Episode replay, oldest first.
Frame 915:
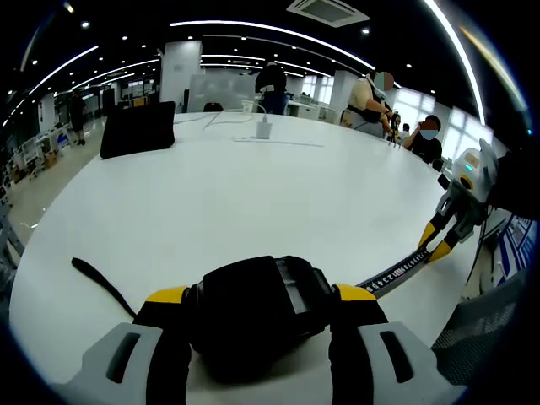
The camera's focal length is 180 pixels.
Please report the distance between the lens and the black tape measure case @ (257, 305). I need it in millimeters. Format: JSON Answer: {"answer_mm": 64}
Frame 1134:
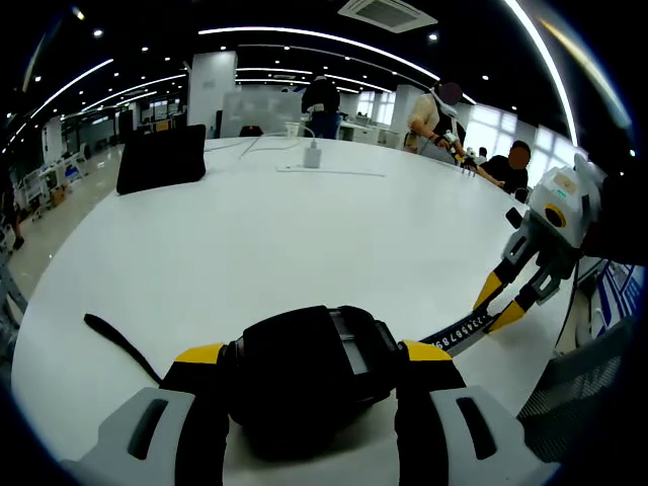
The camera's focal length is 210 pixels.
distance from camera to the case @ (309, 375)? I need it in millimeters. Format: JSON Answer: {"answer_mm": 63}
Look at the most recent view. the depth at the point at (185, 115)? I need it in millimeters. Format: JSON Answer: {"answer_mm": 3489}
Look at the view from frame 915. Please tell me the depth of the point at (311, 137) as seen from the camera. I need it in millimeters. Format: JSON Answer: {"answer_mm": 646}
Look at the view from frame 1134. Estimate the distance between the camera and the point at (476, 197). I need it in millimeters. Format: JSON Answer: {"answer_mm": 637}
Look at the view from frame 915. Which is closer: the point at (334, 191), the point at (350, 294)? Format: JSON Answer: {"answer": "point at (350, 294)"}
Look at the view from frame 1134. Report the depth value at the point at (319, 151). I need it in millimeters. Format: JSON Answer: {"answer_mm": 495}
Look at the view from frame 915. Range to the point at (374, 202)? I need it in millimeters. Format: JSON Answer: {"answer_mm": 319}
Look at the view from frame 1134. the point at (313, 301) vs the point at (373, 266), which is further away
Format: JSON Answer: {"answer": "point at (373, 266)"}
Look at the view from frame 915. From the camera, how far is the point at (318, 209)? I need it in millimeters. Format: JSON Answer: {"answer_mm": 272}
